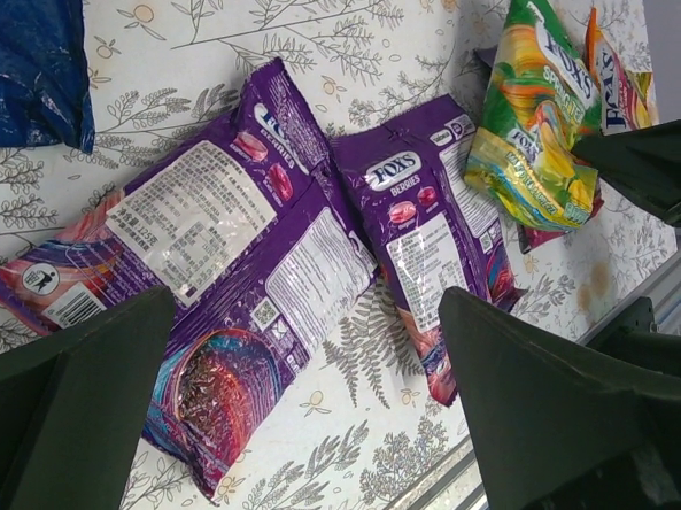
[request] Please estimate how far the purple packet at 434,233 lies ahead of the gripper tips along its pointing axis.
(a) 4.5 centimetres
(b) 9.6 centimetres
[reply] (b) 9.6 centimetres
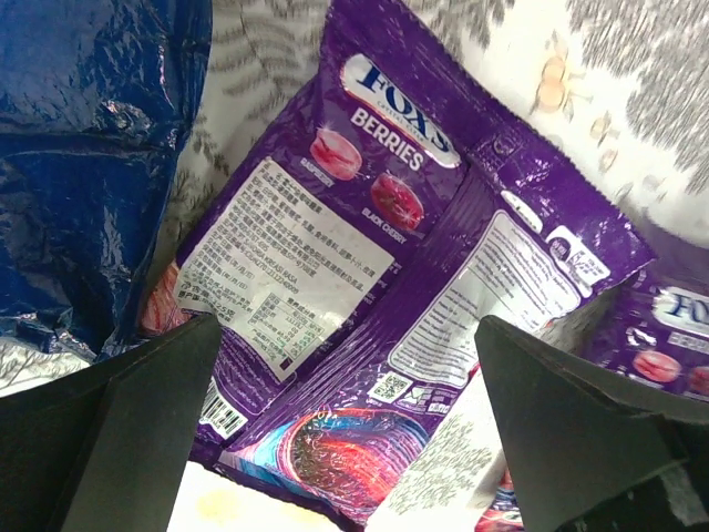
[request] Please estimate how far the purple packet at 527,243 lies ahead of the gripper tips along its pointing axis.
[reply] 1.7 centimetres
